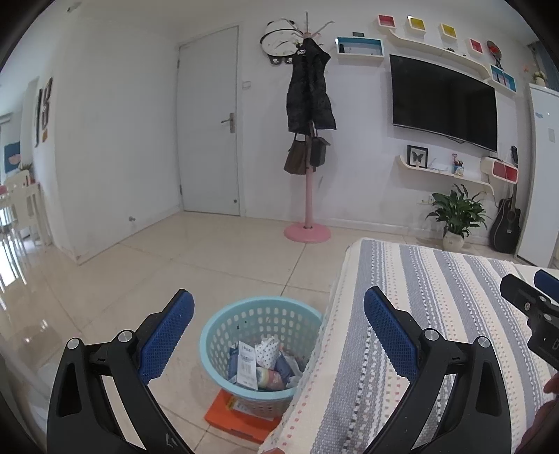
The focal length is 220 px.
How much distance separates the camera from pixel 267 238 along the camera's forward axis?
164.8 centimetres

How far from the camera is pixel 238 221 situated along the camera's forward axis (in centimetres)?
198.6

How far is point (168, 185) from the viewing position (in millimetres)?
2084

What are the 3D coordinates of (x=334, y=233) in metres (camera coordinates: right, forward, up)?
(0.438, 1.701, -0.024)

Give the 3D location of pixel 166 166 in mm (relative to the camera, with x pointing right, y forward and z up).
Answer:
(-1203, 2000, 682)

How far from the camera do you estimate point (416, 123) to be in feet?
4.106

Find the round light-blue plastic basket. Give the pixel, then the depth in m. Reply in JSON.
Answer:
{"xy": [217, 327], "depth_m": 0.432}

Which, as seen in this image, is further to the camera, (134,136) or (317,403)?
(134,136)

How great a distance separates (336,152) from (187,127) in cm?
154.8

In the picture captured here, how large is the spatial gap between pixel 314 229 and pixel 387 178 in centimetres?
73.6

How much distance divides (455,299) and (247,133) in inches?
74.48

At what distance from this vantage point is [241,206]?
6.829ft

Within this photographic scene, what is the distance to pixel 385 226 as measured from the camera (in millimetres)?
1698

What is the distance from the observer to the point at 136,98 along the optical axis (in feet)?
4.573

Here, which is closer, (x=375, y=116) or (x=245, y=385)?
(x=245, y=385)

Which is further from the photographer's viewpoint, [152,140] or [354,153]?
[152,140]

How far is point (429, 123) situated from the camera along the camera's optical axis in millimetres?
1208

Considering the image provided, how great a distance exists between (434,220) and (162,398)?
6.982ft
